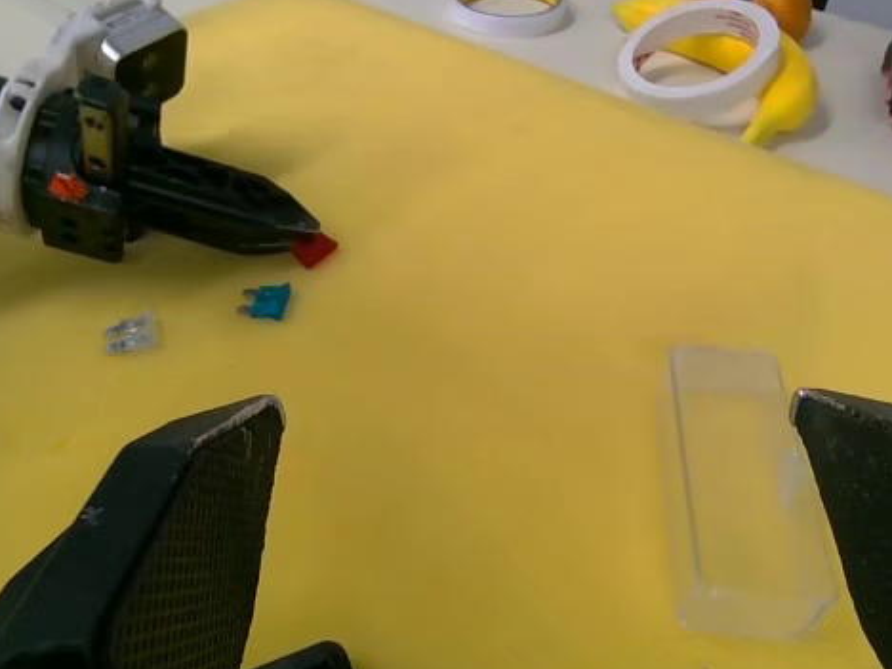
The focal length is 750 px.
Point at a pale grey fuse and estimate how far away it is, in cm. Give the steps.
Position in the image: (132, 334)
Edge pixels: (105, 337), (156, 329)
Apparent size = sqrt((156 - 105)^2 + (337 - 329)^2) = 52 px
Actual size: about 1.8 cm
Depth = focal length * actual size / apparent size = 750 * 1.8 / 52 = 26.0 cm
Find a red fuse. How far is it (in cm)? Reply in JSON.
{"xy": [315, 246], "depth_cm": 30.7}
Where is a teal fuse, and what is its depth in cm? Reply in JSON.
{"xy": [265, 300], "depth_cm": 28.1}
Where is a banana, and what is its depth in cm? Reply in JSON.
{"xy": [782, 84], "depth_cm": 41.6}
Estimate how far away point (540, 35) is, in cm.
49.1
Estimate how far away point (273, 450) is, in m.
0.102
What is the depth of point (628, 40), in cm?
44.2
